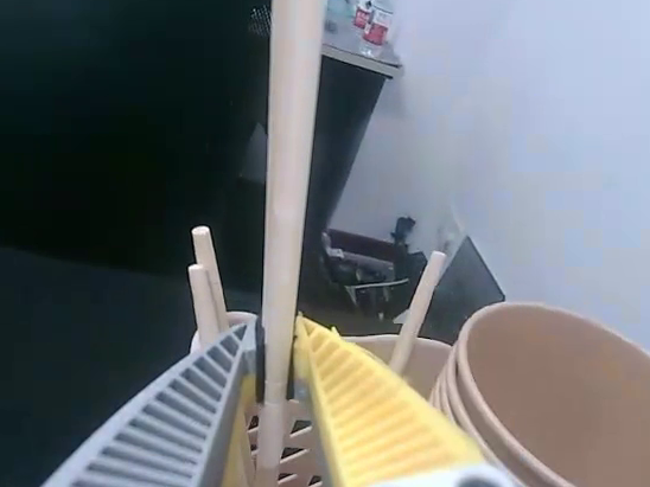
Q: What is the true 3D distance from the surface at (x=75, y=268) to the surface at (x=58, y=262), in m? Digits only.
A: 0.012
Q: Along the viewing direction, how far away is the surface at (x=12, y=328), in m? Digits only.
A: 0.331
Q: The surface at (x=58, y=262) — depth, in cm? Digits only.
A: 39.0
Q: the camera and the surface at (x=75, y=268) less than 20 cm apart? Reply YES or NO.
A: NO
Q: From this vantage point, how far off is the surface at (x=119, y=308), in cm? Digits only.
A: 37.5
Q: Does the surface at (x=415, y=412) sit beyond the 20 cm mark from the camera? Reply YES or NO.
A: NO
